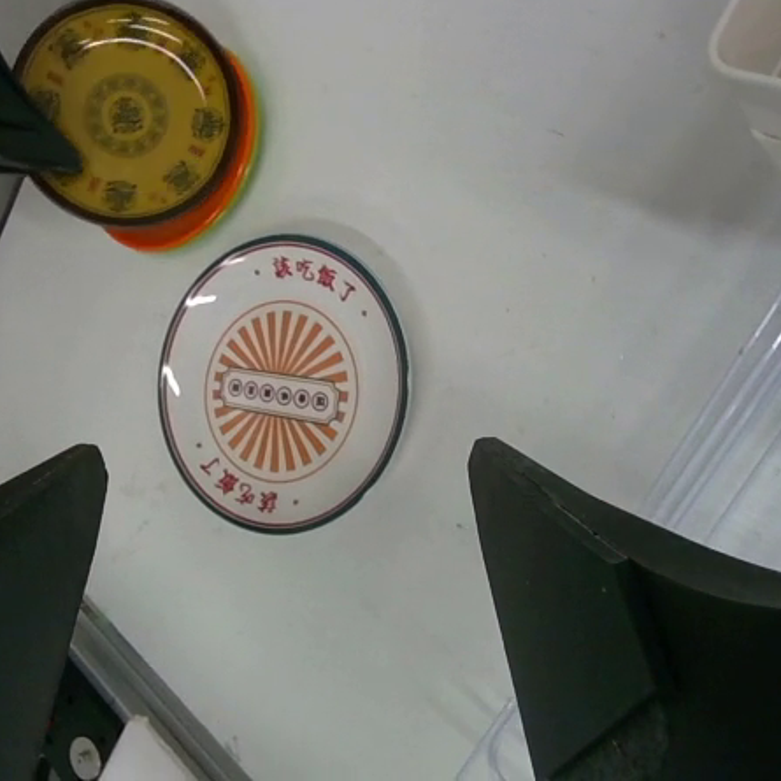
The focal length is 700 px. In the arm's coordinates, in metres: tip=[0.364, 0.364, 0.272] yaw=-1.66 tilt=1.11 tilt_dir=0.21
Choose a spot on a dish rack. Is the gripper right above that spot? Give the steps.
Dish rack: pixel (757, 483)
Going straight down, the gripper lands at: (541, 461)
Offset right in the image ≈ 0.094 m
Offset up in the image ≈ -0.012 m
Image right, in the arm's axes = (cos(yaw), sin(yaw)) = (cos(-1.66), sin(-1.66)) = (-0.089, -0.996)
Image up, in the arm's axes = (-sin(yaw), cos(yaw)) = (0.996, -0.089)
Move = offset right · image right + offset up · image up = 0.094 · (-0.089, -0.996) + (-0.012) · (0.996, -0.089) = (-0.020, -0.093) m
New position = tip + move = (0.364, 0.364) + (-0.020, -0.093) = (0.344, 0.271) m
Length of the move = √((-0.020)² + (-0.093)²) = 0.095 m
Lined up (within 0.02 m)? 0.095 ≥ 0.02, so no
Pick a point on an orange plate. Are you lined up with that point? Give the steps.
Orange plate: pixel (179, 229)
Going straight down, the gripper lands at: (541, 461)
Offset right in the image ≈ -0.216 m
Offset up in the image ≈ 0.156 m
Image right, in the arm's axes = (cos(yaw), sin(yaw)) = (cos(-1.66), sin(-1.66)) = (-0.089, -0.996)
Image up, in the arm's axes = (-sin(yaw), cos(yaw)) = (0.996, -0.089)
Move = offset right · image right + offset up · image up = -0.216 · (-0.089, -0.996) + 0.156 · (0.996, -0.089) = (0.175, 0.201) m
New position = tip + move = (0.364, 0.364) + (0.175, 0.201) = (0.539, 0.565) m
Length of the move = √(0.175² + 0.201²) = 0.267 m
Lined up (within 0.02 m)? 0.267 ≥ 0.02, so no
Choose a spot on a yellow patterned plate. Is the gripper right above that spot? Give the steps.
Yellow patterned plate: pixel (121, 69)
Going straight down, the gripper lands at: (541, 461)
Offset right in the image ≈ -0.238 m
Offset up in the image ≈ 0.261 m
Image right, in the arm's axes = (cos(yaw), sin(yaw)) = (cos(-1.66), sin(-1.66)) = (-0.089, -0.996)
Image up, in the arm's axes = (-sin(yaw), cos(yaw)) = (0.996, -0.089)
Move = offset right · image right + offset up · image up = -0.238 · (-0.089, -0.996) + 0.261 · (0.996, -0.089) = (0.281, 0.214) m
New position = tip + move = (0.364, 0.364) + (0.281, 0.214) = (0.645, 0.578) m
Length of the move = √(0.281² + 0.214²) = 0.353 m
Lined up (within 0.02 m)? 0.353 ≥ 0.02, so no
